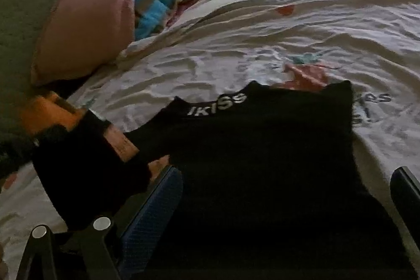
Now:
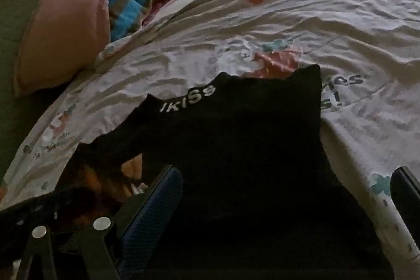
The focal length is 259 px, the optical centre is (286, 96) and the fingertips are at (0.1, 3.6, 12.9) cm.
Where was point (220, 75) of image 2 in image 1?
[251, 84]
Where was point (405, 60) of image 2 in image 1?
out of view
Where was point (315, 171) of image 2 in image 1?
[347, 182]
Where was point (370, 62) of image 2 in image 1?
[398, 81]
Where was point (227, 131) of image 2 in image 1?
[259, 139]
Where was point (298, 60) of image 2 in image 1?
[328, 75]
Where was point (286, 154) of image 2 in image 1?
[319, 165]
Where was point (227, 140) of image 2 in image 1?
[259, 148]
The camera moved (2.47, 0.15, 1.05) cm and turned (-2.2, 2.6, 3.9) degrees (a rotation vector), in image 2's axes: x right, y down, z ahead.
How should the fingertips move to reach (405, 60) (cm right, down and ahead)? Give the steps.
Match in image 1: out of view, so can't triangulate
Estimated depth ≈ 28.2 cm
Right of the camera ≈ 14.1 cm
Down from the camera ≈ -4.4 cm
Offset = (right, down, depth) - fingertips = (14.1, -4.4, 28.2) - (0.1, 3.6, 12.9) = (14.0, -8.0, 15.3) cm
Between the fingers? no
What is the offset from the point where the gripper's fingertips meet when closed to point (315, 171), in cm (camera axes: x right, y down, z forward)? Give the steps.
Match in image 1: (347, 182)
Lens distortion: too large to triangulate
Estimated depth ≈ 20.7 cm
Right of the camera ≈ 2.4 cm
Down from the camera ≈ 6.2 cm
Offset = (right, down, depth) - fingertips = (2.4, 6.2, 20.7) - (0.1, 3.6, 12.9) = (2.3, 2.6, 7.8) cm
Between the fingers? no
